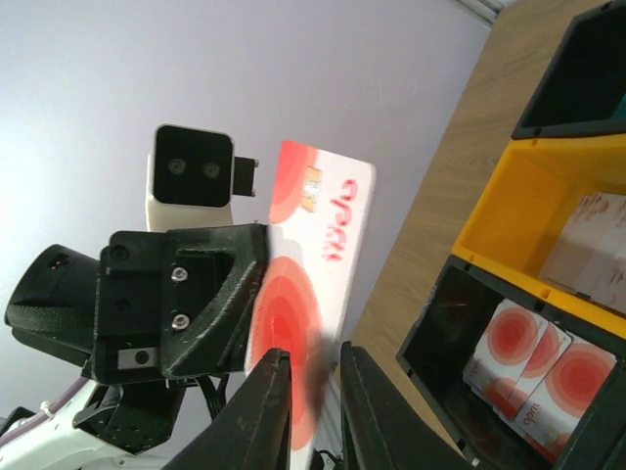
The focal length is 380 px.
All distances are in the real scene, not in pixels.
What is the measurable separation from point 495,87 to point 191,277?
0.575 meters

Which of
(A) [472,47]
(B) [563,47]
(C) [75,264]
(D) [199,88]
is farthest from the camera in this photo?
(A) [472,47]

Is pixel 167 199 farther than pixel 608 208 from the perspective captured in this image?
No

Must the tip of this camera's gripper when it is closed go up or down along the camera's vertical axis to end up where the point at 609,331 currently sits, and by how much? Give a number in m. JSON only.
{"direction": "down", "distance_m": 0.024}

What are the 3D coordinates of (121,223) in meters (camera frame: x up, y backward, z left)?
(0.021, -0.616, 0.312)

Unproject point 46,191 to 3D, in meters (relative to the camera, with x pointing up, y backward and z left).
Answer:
(0.070, -0.584, 0.414)

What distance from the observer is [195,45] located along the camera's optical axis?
1.999 ft

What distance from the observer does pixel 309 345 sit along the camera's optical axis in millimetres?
94

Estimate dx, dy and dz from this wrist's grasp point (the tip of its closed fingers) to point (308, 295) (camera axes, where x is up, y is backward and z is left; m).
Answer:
(0.018, -0.001, 0.002)

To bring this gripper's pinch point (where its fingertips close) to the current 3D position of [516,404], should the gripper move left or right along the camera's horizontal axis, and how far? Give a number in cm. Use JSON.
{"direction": "right", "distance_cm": 16.7}

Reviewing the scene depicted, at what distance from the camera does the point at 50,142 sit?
0.576m

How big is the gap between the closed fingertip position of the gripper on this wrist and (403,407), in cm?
3.6

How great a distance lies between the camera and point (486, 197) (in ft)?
1.173

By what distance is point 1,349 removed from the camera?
0.594 metres

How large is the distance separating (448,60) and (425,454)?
0.768 meters

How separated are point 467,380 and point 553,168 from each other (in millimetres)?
214

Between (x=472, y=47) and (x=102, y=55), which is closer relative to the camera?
(x=102, y=55)

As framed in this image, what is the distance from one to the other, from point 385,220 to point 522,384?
16.79 inches

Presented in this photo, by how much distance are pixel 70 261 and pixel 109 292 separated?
0.085 m

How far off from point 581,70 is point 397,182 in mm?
373

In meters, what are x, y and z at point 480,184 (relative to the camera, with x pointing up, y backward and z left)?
(0.069, -0.509, -0.222)

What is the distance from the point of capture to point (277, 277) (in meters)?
0.115

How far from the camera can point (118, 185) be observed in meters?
0.608

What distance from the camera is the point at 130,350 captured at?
17.1 cm

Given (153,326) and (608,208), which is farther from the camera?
(608,208)

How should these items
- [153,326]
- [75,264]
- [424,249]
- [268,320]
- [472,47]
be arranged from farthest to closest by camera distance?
[472,47] > [424,249] > [75,264] > [153,326] > [268,320]

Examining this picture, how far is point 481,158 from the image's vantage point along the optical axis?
1.742 feet
